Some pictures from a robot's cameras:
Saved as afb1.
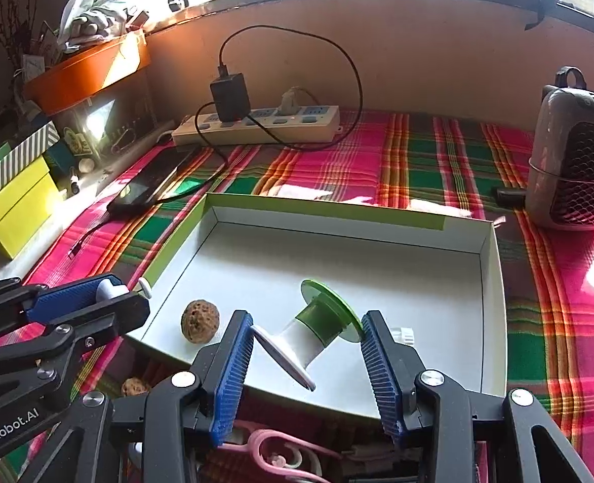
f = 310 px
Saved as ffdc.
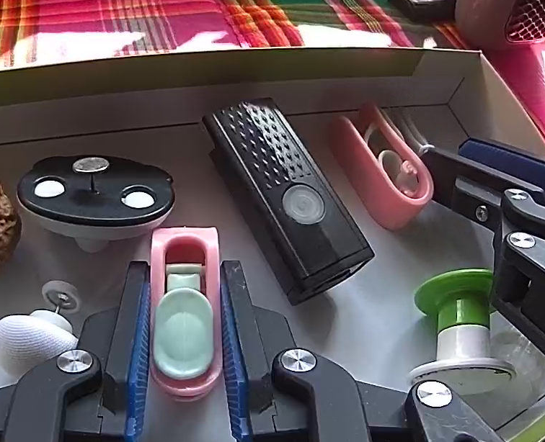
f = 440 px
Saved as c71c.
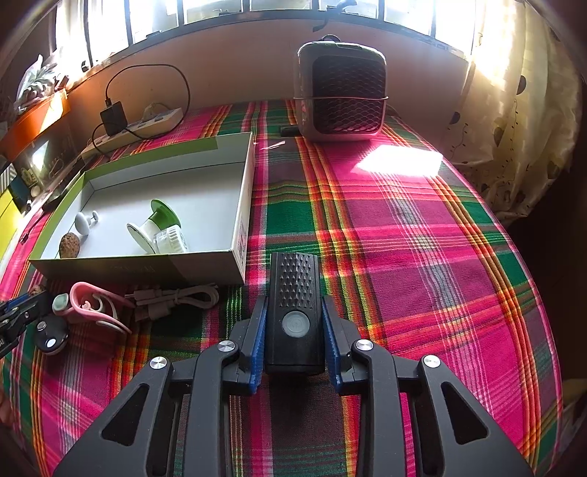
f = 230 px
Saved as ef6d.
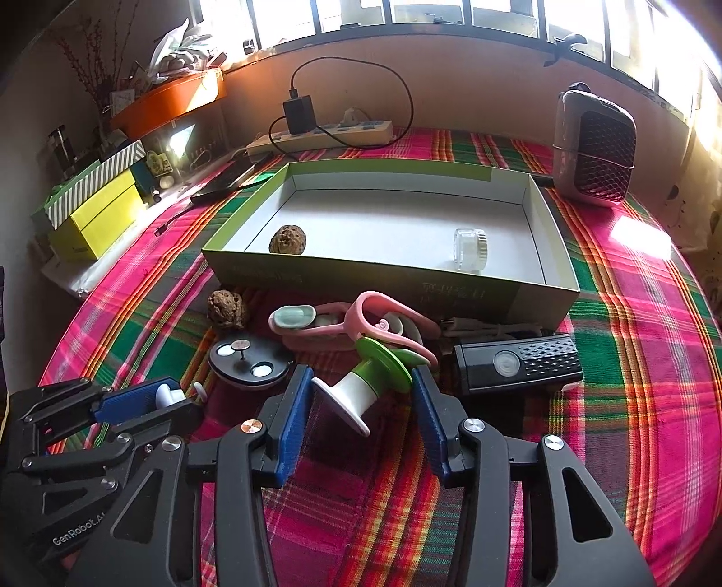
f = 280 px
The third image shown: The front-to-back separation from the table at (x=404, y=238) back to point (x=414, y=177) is six centimetres.
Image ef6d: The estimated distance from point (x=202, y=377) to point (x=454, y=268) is eighteen centimetres.
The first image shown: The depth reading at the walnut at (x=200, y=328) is nineteen centimetres.
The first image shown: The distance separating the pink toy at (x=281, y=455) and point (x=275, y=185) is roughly twenty-six centimetres.
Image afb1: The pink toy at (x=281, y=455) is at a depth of twelve centimetres.
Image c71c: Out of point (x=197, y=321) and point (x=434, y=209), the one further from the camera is point (x=434, y=209).
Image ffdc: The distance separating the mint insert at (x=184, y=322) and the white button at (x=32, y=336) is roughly four centimetres.
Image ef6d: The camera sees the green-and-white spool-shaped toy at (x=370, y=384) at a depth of eleven centimetres.
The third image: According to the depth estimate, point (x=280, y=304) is eleven centimetres from the camera.
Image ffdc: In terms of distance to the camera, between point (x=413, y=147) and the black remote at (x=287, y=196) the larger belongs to point (x=413, y=147).
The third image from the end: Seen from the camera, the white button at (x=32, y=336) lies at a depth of nine centimetres.
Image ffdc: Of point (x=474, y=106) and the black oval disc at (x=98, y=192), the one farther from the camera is point (x=474, y=106).
